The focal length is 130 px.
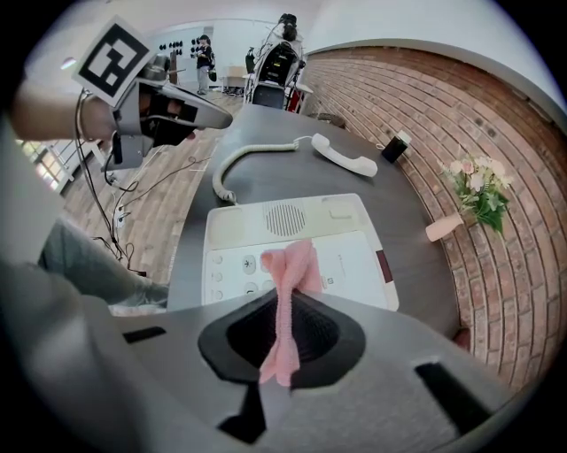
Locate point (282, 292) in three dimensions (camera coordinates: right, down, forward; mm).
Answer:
(-3, 55, 98)

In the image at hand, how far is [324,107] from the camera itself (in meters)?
1.371

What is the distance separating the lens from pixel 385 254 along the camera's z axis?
235 mm

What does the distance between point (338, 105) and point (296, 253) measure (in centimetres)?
168.7

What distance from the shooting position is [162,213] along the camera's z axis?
836 millimetres

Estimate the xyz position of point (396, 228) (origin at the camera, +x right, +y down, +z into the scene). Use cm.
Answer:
(28.5, 1.5, 28.6)

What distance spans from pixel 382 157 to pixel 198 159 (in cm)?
156.9

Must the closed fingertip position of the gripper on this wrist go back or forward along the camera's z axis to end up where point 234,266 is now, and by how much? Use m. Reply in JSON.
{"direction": "forward", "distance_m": 0.024}

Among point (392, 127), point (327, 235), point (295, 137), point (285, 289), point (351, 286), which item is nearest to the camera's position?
point (285, 289)

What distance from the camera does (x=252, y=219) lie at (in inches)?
6.16

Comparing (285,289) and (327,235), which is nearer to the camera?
(285,289)

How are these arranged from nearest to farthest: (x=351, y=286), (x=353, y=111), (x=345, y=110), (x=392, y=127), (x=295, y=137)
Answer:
(x=351, y=286) < (x=295, y=137) < (x=392, y=127) < (x=353, y=111) < (x=345, y=110)

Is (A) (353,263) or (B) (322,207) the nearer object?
(A) (353,263)

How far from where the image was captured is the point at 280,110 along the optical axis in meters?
0.470

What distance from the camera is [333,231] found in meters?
0.152

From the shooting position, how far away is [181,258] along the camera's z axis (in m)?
0.141

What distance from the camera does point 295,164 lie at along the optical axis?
11.51 inches

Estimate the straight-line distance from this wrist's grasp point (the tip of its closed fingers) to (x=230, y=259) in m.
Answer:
0.060

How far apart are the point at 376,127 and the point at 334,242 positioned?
1.032 meters

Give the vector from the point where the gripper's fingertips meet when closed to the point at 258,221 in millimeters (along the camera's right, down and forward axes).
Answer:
(-26, -55, 49)

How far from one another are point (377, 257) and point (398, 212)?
0.302m

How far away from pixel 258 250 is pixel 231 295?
0.174 feet

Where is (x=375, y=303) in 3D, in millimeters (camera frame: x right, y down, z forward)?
(94, 85, 112)

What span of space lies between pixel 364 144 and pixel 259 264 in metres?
0.707

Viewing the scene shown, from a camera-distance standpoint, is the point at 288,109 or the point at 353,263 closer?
the point at 353,263

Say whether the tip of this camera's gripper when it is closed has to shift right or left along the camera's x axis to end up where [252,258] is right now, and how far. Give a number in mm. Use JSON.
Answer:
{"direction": "left", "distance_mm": 28}

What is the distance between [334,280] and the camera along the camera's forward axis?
0.126 metres
